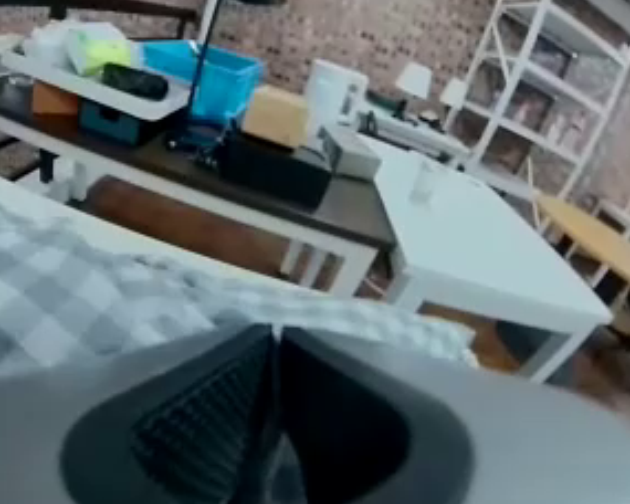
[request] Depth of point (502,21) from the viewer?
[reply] 214.0 cm.
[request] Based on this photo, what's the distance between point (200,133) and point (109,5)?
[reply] 117.0 cm.
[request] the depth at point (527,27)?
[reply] 215.8 cm.
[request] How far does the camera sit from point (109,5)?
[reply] 109.4 cm.
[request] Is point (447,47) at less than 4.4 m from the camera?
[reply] Yes.
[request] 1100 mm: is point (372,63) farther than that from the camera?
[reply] Yes.
